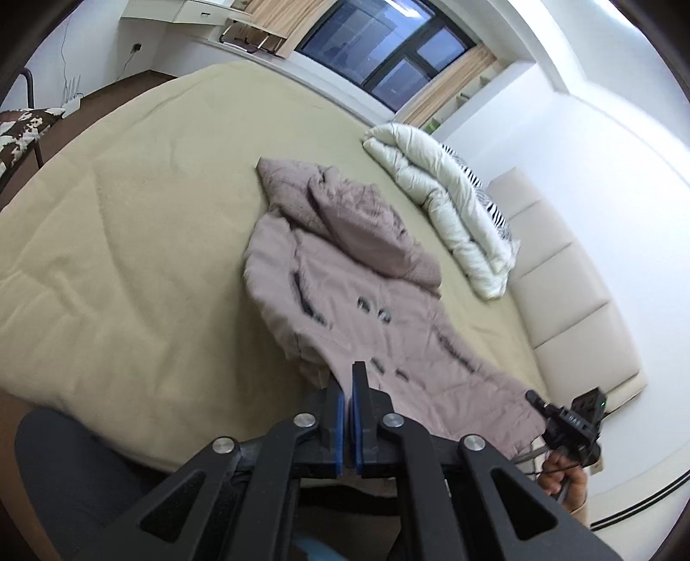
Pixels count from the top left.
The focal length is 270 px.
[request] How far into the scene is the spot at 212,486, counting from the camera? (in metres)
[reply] 0.048 m.
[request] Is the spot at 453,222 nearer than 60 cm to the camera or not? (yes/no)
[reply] No.
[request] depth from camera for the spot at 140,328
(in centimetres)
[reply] 21.2 cm.
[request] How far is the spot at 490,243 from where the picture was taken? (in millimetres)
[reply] 897 mm.
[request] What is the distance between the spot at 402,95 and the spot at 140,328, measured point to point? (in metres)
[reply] 3.519 m.
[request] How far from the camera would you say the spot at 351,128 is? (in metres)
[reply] 1.202 m.
